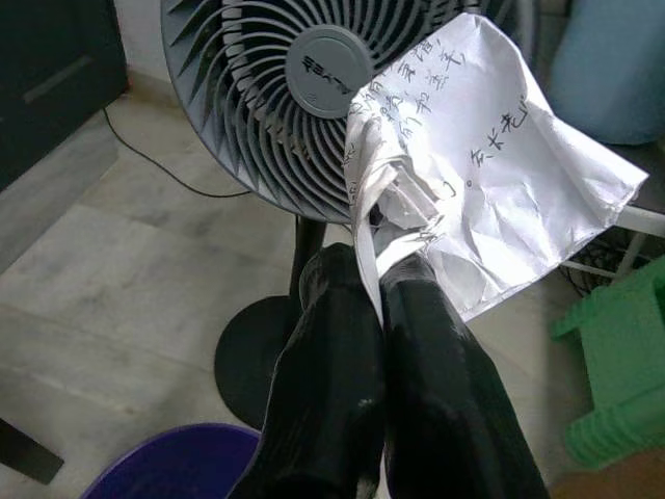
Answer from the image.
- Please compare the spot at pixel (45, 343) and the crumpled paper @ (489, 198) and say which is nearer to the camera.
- the crumpled paper @ (489, 198)
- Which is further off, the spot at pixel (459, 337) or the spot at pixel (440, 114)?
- the spot at pixel (440, 114)
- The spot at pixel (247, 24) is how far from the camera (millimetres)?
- 302mm
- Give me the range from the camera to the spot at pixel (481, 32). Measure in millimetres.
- 113mm
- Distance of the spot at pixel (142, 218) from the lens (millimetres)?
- 991mm
